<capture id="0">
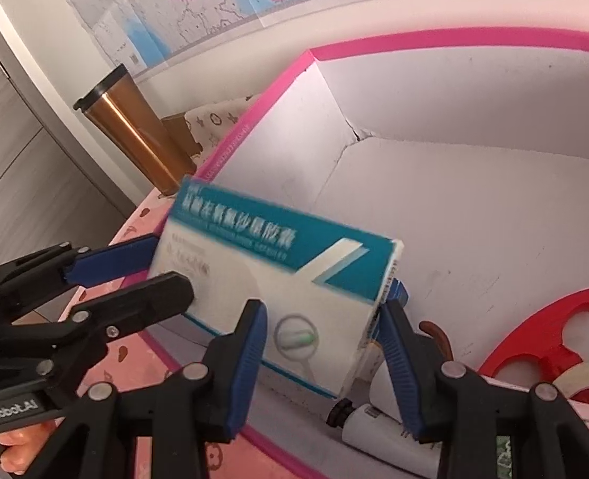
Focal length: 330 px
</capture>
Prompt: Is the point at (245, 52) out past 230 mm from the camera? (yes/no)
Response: yes

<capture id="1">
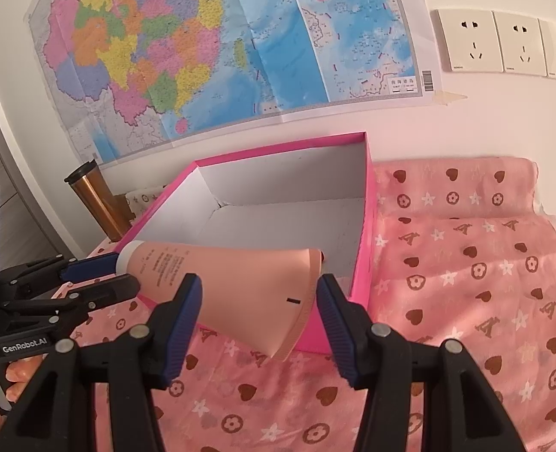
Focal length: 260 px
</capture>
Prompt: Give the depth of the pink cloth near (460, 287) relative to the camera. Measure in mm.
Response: 224

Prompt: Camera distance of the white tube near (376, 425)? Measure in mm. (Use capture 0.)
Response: 132

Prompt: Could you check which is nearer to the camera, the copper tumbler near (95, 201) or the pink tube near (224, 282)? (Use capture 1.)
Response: pink tube

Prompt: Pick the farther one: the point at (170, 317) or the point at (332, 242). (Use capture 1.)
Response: point at (332, 242)

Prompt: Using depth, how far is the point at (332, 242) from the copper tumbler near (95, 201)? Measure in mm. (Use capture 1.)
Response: 498

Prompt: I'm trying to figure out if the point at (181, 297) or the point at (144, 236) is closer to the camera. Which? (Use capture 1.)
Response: point at (181, 297)

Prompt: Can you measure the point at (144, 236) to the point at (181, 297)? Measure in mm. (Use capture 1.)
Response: 289

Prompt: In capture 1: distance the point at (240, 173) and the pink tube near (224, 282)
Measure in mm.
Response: 314

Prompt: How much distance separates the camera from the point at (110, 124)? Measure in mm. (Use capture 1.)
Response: 506

